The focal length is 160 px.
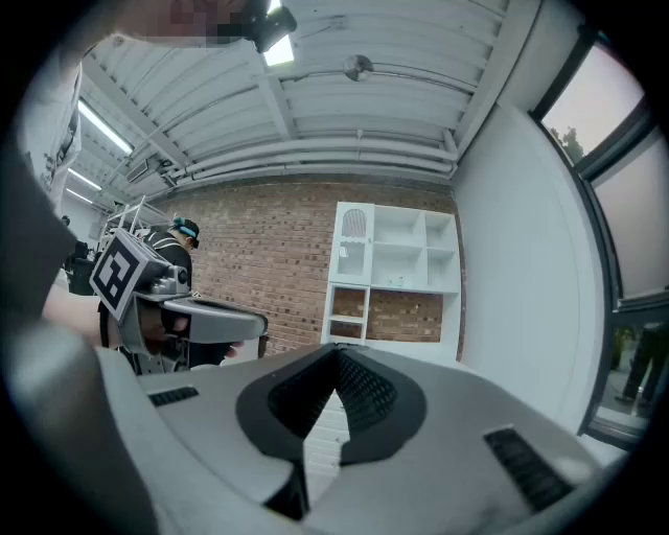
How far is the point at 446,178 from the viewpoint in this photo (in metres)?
1.384

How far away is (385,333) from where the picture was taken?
4.232 feet

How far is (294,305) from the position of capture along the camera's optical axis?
1.428 metres

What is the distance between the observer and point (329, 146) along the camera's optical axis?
1.319 metres

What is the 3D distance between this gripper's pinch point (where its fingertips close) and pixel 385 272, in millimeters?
1298

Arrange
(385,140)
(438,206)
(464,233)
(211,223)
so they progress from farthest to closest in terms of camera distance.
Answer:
(211,223) > (438,206) > (464,233) > (385,140)

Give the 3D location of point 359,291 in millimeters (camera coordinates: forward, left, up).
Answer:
(1379, -210, -221)

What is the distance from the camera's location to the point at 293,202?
5.460 ft

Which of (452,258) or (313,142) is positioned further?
(313,142)

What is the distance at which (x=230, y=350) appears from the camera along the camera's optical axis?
15.6 cm

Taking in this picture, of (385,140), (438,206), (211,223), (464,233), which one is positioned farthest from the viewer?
(211,223)

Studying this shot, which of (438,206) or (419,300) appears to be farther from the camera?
(438,206)

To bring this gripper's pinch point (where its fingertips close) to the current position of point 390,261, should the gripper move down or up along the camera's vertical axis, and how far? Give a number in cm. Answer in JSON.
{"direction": "up", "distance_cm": 9.2}

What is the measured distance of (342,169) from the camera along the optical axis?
164.4cm

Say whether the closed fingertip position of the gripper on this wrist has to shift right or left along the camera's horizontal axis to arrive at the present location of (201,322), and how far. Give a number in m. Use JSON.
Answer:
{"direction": "left", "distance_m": 0.111}

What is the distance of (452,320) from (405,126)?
189.1 centimetres

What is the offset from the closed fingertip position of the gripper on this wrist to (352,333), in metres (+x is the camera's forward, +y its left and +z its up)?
(1.178, -0.156, -0.527)

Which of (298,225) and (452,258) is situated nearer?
(452,258)

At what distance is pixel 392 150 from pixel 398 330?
1.757 meters

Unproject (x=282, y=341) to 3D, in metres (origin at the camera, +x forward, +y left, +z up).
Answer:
(1.368, 0.496, -0.709)

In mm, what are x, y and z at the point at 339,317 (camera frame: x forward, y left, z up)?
(1120, -28, -373)

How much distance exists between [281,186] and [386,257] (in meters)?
1.461

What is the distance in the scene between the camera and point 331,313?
1247mm

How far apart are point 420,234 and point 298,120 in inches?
68.22

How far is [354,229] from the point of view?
46.61 inches

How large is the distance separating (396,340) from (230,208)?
2.407 metres

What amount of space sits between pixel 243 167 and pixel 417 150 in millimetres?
1938
